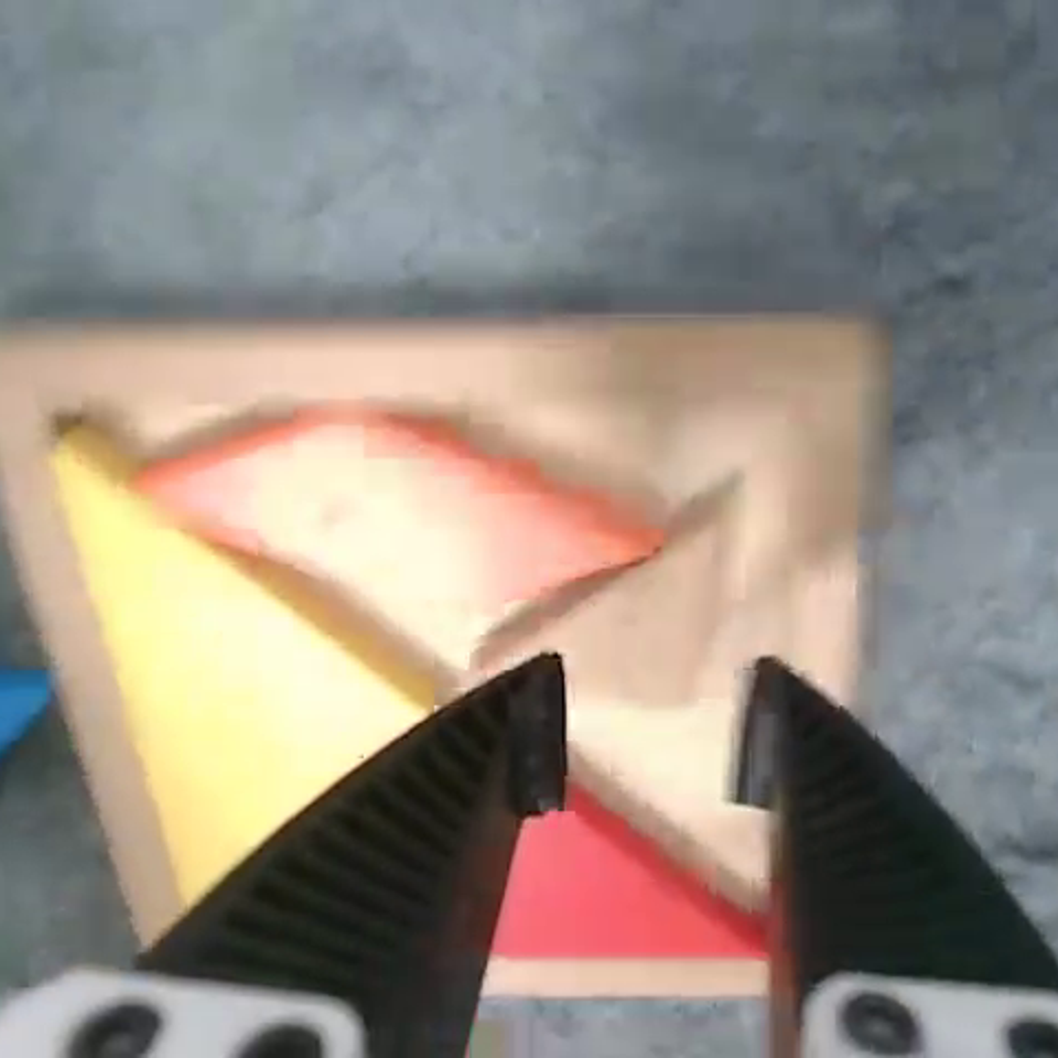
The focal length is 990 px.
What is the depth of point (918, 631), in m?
0.15
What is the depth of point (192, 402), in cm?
13.6
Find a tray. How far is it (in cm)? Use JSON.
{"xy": [810, 463], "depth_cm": 13.7}
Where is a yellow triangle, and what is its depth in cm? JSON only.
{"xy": [239, 664], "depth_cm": 15.0}
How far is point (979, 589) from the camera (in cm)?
15.2
